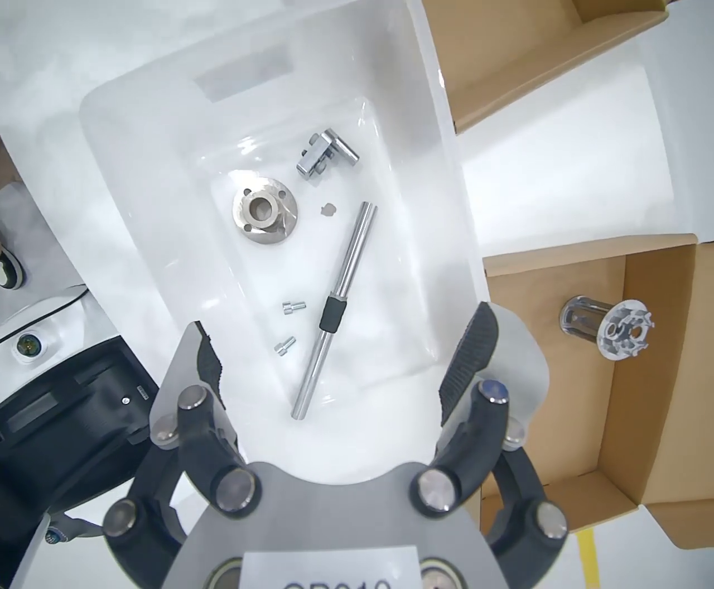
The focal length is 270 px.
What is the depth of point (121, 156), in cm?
16.2
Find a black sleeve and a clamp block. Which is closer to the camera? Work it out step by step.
Black sleeve: pixel (334, 309), depth ~ 26.0 cm
Clamp block: pixel (323, 157), depth ~ 23.3 cm
Compare the depths: 23.3 < 26.0
Answer: clamp block
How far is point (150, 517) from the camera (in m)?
0.065
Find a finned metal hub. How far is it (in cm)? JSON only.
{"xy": [611, 328], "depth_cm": 23.6}
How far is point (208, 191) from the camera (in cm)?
24.1
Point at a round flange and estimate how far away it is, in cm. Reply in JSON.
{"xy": [264, 213], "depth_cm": 23.6}
